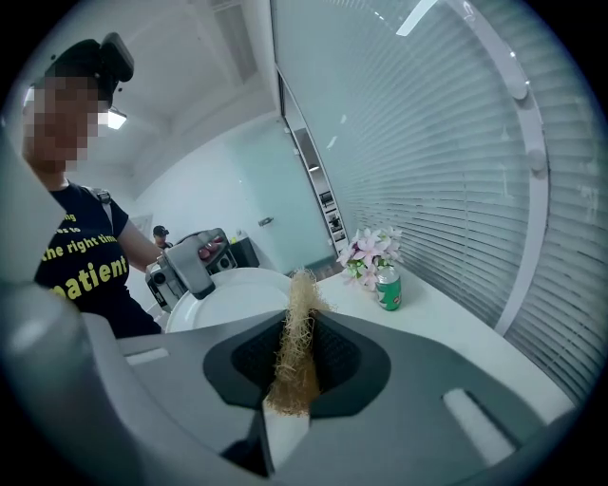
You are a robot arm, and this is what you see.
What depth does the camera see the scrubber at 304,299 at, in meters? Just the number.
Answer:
0.10
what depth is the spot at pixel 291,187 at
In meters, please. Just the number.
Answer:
1.94
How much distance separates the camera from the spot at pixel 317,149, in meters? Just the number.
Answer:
0.98
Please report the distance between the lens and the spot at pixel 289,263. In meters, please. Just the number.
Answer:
2.18
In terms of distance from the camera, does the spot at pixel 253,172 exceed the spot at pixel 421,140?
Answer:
Yep
